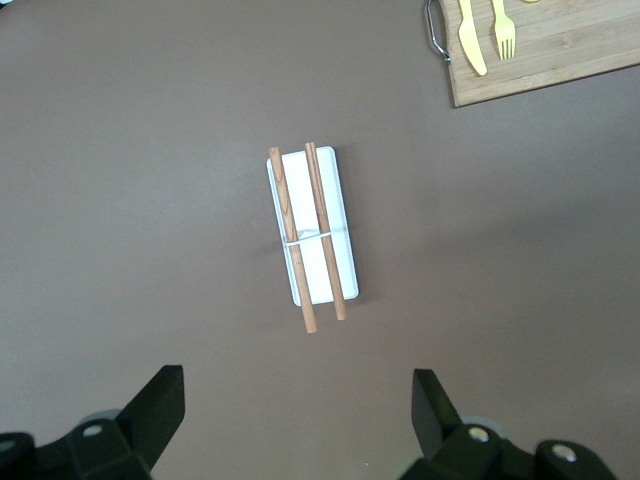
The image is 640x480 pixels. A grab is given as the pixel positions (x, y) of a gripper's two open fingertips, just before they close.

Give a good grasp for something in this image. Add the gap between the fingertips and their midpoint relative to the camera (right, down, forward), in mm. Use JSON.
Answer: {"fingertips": [[279, 258], [346, 250]], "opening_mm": 89, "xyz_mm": [-14, 13, 513]}

